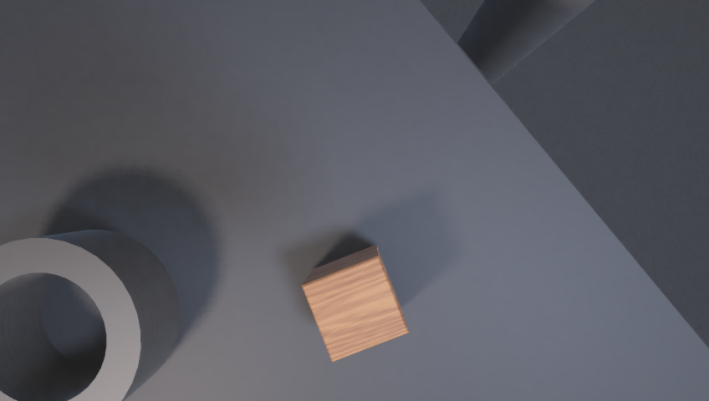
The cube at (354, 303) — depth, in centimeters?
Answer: 22.3 centimeters, roughly.
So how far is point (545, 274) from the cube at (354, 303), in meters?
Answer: Roughly 0.134 meters in a straight line.
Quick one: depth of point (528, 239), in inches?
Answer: Point (528, 239) sits about 10.5 inches away.
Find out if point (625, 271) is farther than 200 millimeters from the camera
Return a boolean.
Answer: true
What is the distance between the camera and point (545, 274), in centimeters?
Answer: Point (545, 274) sits about 26.7 centimeters away.
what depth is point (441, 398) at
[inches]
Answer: The depth is 10.6 inches.
